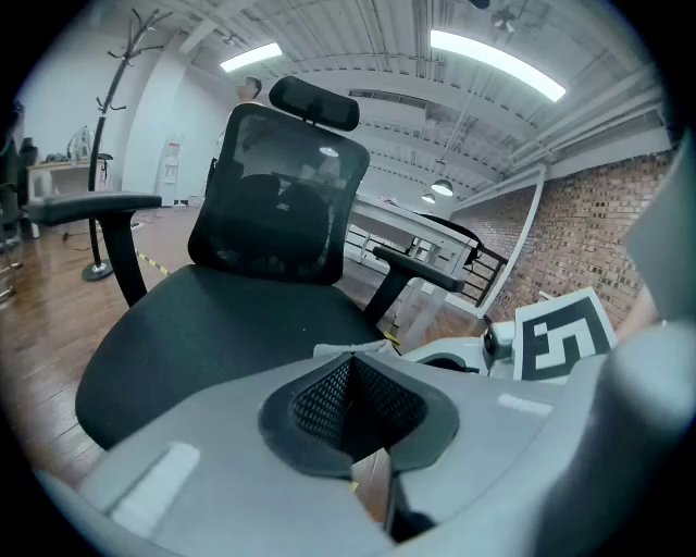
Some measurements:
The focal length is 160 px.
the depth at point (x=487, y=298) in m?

About 2.07 meters

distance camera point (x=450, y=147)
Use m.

About 2.80 meters

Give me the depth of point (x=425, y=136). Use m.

About 2.87 meters

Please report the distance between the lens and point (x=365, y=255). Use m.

About 2.63 meters

